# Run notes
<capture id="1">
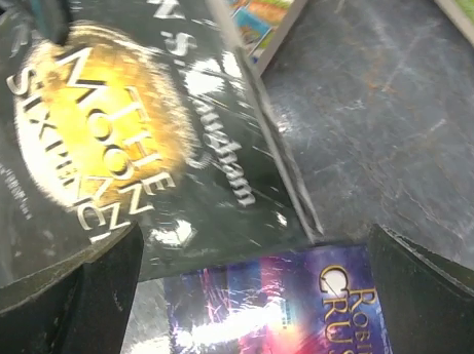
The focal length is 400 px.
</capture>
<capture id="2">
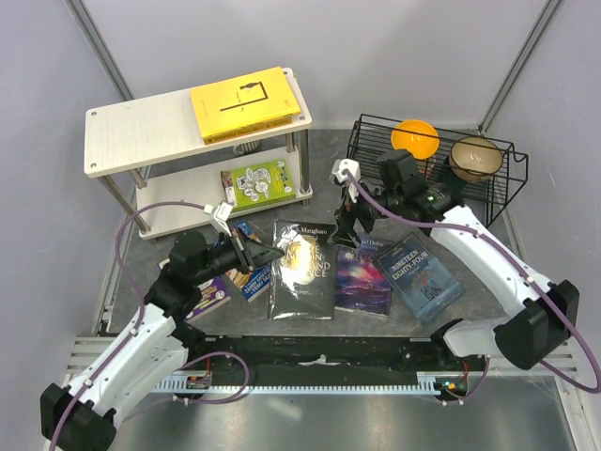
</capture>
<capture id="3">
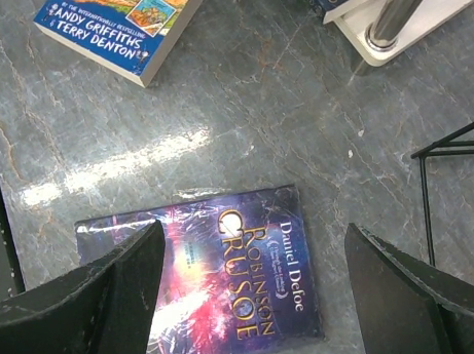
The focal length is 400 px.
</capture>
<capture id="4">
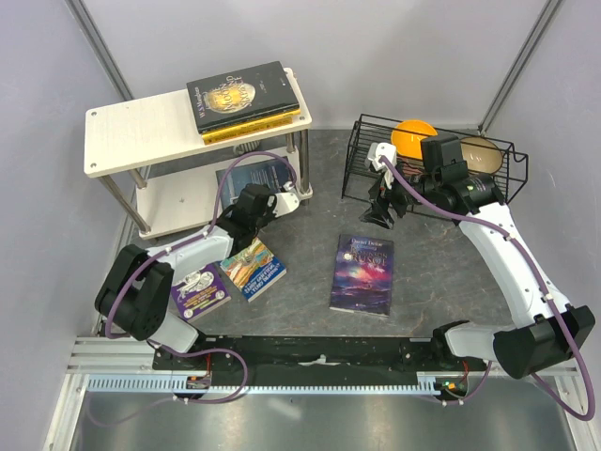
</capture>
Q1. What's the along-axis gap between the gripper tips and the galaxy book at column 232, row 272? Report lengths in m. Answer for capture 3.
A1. about 0.098 m

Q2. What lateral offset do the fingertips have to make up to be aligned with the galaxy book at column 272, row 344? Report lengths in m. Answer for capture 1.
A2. 0.013 m to the right

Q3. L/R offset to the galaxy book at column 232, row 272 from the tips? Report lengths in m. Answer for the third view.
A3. 0.023 m to the left

